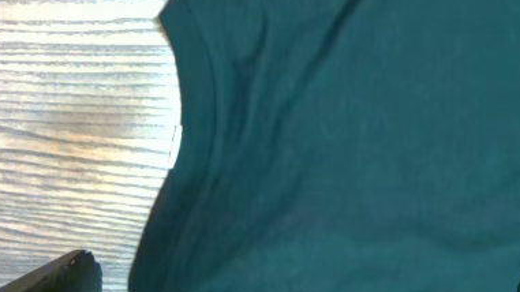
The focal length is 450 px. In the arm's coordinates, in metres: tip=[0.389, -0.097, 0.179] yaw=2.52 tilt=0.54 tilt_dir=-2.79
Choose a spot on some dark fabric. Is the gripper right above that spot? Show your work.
Dark fabric: at (457, 37)
Where the gripper would land: (215, 168)
Gap right in the picture ≈ 0.170 m
Gap up in the picture ≈ 0.089 m
Picture right, in the arm's axes = (cos(yaw), sin(yaw)) = (cos(2.52), sin(2.52)) = (-0.813, 0.582)
Picture up, in the arm's axes = (-sin(yaw), cos(yaw)) = (-0.582, -0.813)
Move = gap right × picture right + gap up × picture up = 0.170 × (-0.813, 0.582) + 0.089 × (-0.582, -0.813) = (-0.190, 0.027) m
Goal = tip + move = (0.389, -0.097) + (-0.190, 0.027) = (0.199, -0.070) m
Distance to move = √((-0.190)² + 0.027²) = 0.192 m
Lined up (within 0.02 m)? 0.192 ≥ 0.02, so no
